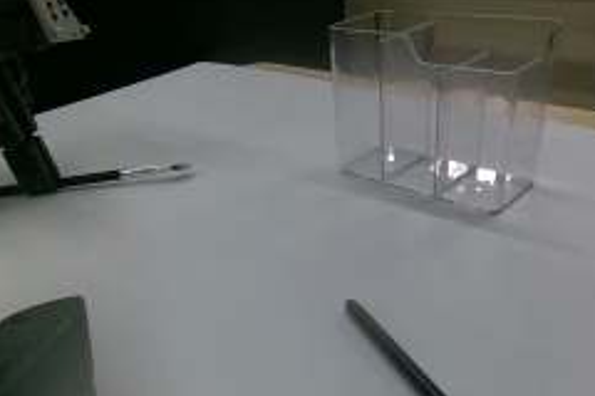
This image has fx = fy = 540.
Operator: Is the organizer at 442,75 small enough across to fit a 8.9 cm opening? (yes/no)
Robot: No
